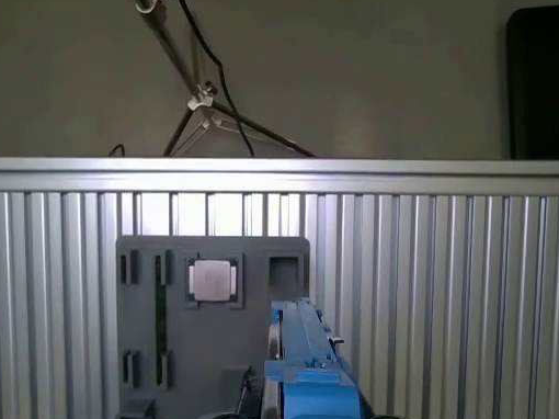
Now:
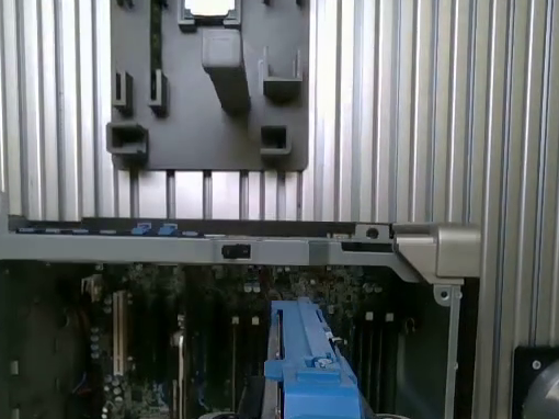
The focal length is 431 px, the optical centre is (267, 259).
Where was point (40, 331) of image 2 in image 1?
out of view
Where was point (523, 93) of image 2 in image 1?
[514, 359]
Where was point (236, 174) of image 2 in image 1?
out of view
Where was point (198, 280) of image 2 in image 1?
out of view
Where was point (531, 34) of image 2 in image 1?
[521, 303]
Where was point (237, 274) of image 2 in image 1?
out of view
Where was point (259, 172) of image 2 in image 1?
out of view
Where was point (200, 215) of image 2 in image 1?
out of view
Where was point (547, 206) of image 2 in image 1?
out of view
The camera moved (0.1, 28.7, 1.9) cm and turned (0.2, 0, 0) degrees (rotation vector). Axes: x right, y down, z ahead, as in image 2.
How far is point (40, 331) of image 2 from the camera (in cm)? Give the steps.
Match in image 1: out of view, so can't triangulate
Depth ≈ 36.7 cm
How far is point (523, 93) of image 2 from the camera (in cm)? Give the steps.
Match in image 1: (514, 359)
Lens distortion: small
Corrected for the turn = (514, 359) rotated by (-0.2, 0, 0) degrees = (514, 361)
Shift in y = 361 − 93 = 268 px
Pixels from centre = 361 − 259 = 102 px
Depth = (focal length × move down − pixels from centre × move ahead) / shift = (431 × 28.7 − 102 × 1.9) / 268 = (12369.7 − 193.8) / 268 = 12175.9 / 268 = 45.4 cm
